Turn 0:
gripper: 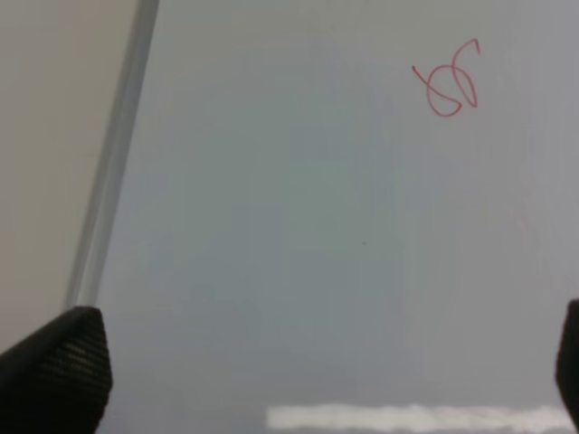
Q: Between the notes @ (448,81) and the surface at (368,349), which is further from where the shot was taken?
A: It would be the notes @ (448,81).
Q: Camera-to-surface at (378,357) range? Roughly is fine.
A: Close to 0.35 m.
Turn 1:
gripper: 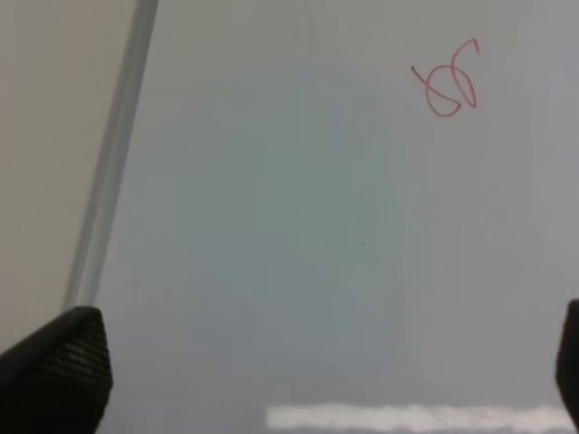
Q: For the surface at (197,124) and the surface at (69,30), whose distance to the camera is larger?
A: The surface at (69,30).
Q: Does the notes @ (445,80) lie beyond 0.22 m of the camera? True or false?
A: true
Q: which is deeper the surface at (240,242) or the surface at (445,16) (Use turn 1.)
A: The surface at (445,16) sits farther back.
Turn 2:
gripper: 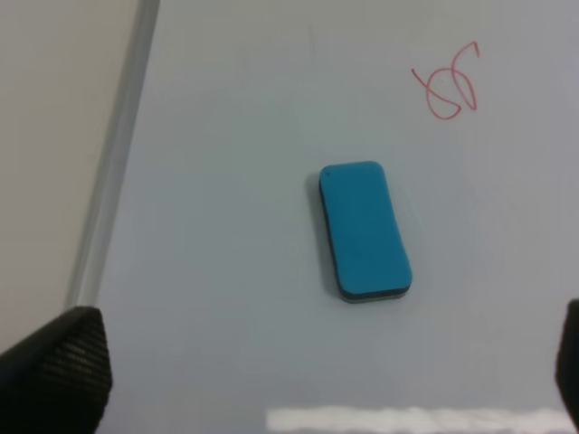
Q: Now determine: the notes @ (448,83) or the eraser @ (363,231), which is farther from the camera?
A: My answer is the notes.
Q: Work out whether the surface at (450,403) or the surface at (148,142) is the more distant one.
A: The surface at (148,142) is farther.
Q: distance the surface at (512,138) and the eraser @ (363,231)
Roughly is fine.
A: roughly 0.15 m
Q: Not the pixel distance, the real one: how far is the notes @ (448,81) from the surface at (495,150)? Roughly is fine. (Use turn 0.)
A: It's about 0.07 m.
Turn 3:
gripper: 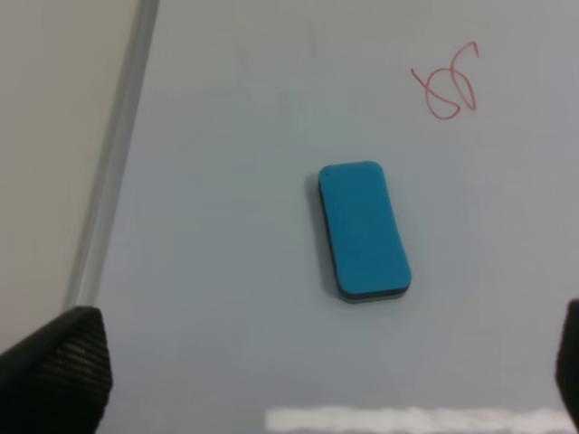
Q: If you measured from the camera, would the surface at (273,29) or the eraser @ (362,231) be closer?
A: The eraser @ (362,231) is closer.
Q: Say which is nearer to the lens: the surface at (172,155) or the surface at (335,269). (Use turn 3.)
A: It's the surface at (335,269).
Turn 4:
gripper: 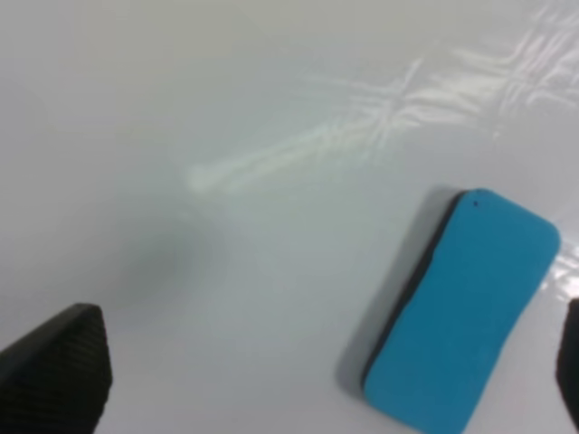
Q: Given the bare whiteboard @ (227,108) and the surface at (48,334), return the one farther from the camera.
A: The bare whiteboard @ (227,108) is further.
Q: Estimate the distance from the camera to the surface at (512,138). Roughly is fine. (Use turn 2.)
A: Depth: 0.44 m.
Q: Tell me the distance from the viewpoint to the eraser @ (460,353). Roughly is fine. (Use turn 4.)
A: Approximately 0.23 m.
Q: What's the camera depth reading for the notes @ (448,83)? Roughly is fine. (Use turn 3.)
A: Roughly 0.46 m from the viewpoint.
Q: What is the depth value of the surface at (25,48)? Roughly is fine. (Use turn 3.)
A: 0.45 m from the camera.
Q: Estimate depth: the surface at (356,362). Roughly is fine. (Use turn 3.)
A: 0.35 m.
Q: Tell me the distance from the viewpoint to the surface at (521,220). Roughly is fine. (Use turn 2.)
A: The surface at (521,220) sits about 0.41 m away.
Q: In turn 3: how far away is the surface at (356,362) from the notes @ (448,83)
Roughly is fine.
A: 0.25 m
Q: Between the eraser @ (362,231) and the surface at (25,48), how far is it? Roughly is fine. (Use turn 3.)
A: Around 0.31 m.
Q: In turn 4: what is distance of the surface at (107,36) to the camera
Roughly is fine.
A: About 0.24 m.
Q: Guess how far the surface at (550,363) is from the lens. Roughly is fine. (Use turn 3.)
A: Roughly 0.35 m.
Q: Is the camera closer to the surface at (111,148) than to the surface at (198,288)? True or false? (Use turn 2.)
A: false
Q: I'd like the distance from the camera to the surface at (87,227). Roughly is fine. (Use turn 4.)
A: I'd estimate 0.23 m.
